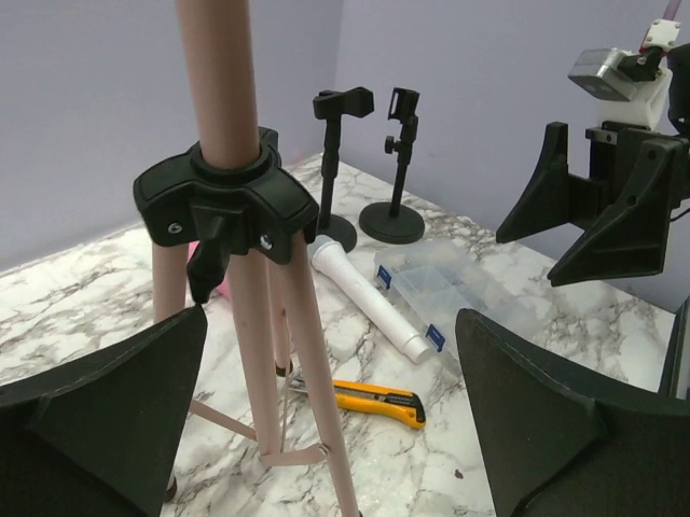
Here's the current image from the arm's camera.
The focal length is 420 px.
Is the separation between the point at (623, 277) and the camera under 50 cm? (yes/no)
Yes

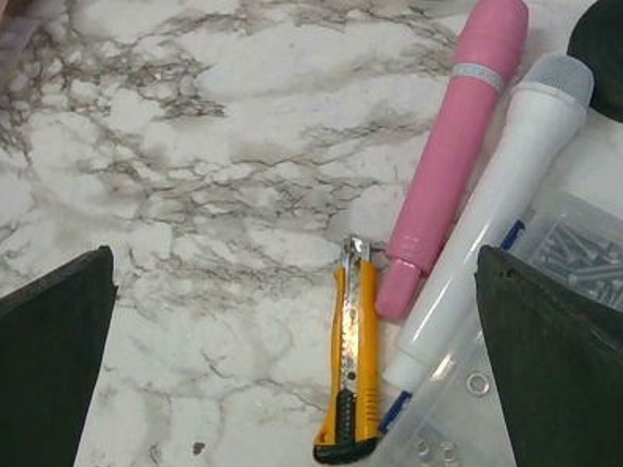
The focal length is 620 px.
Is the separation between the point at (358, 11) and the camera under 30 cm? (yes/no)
No

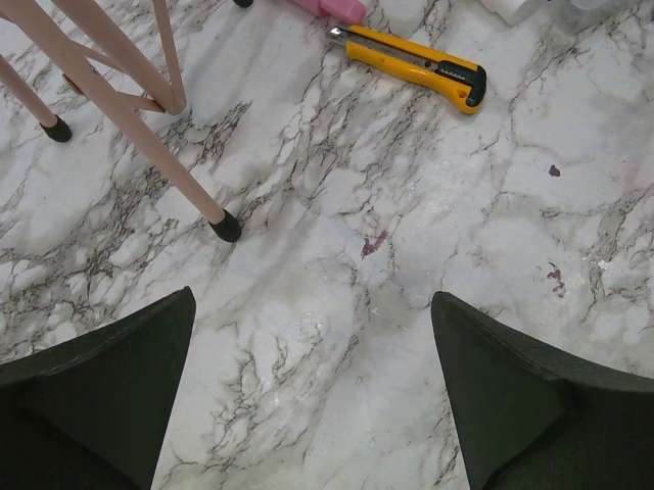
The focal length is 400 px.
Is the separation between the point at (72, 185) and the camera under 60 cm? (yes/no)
Yes

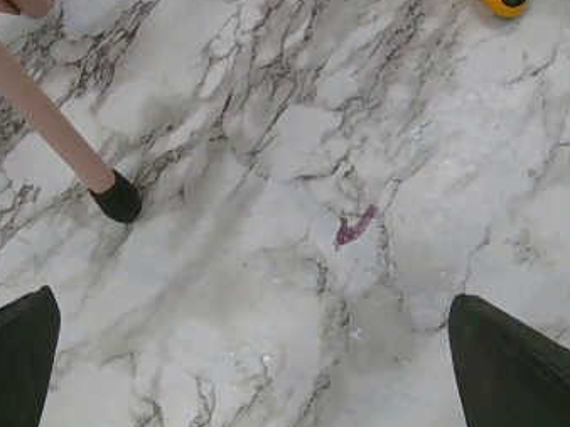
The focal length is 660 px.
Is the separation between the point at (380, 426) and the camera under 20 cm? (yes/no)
No

